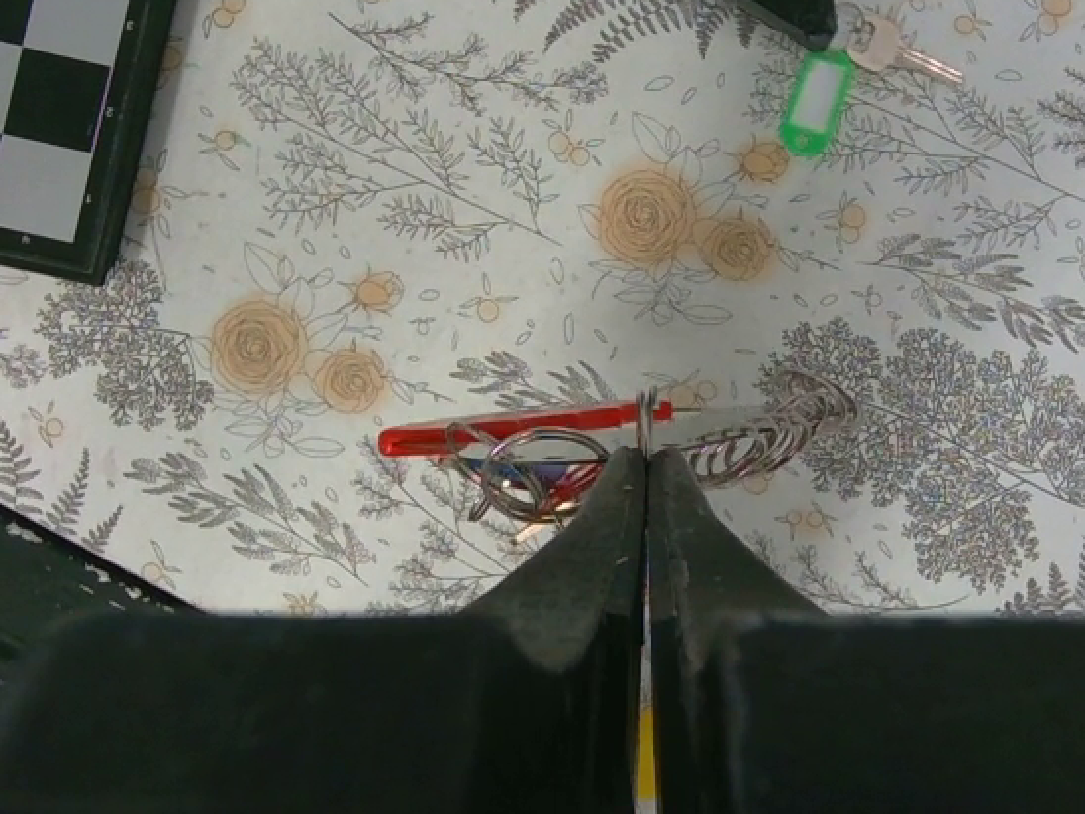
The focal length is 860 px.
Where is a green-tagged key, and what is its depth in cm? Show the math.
Position in the image: (828, 70)
Edge pixels: (801, 154), (832, 52)
Span in pixels = √((832 - 801)² + (154 - 52)²) = 107 px
Actual span ≈ 4.6 cm
Distance = focal length × actual span / span in pixels = 860 × 4.6 / 107 = 37.0 cm
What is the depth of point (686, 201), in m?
0.37
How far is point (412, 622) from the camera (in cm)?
3.3
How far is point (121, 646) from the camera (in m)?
0.03
